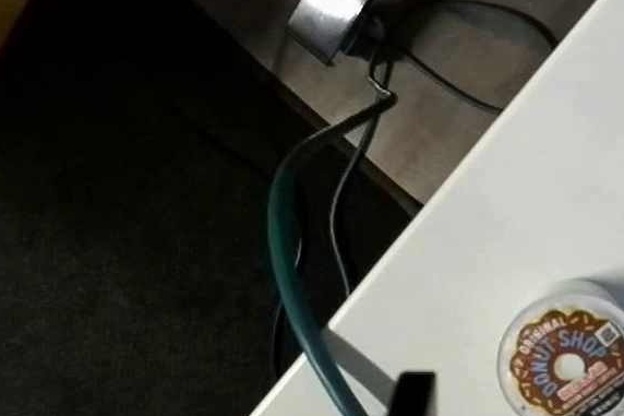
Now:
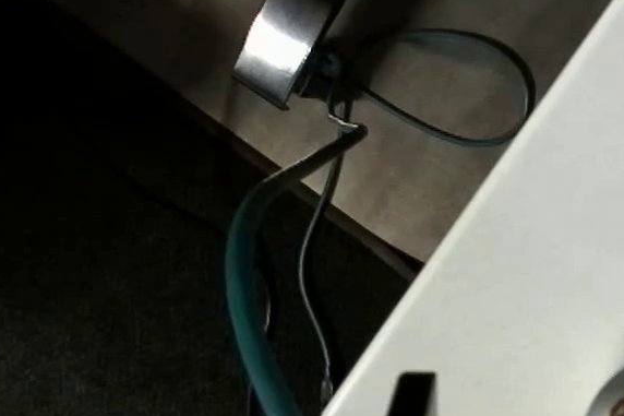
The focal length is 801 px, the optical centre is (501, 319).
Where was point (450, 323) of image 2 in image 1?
[424, 267]
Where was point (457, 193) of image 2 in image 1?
hidden
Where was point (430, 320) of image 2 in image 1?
[410, 263]
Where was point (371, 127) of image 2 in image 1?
[406, 92]
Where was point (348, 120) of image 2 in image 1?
[386, 84]
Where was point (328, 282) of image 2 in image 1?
[356, 229]
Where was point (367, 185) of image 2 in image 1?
[399, 142]
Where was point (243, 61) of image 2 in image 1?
[297, 18]
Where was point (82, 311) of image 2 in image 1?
[130, 234]
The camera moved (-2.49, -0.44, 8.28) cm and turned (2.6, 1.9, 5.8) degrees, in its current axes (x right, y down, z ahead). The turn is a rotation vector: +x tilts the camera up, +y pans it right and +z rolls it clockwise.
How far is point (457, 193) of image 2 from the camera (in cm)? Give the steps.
Same point in image 1: hidden, so can't triangulate
Depth ~ 106.7 cm
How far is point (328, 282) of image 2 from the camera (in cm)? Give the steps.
Same point in image 1: (356, 229)
Lens distortion: small
Without the rotation = (356, 229) rotated by (-2.6, -1.9, -5.8) degrees = (322, 282)
Disparity in x = 322 - 328 = -6 px, too small to triangulate
Depth ~ 109.7 cm
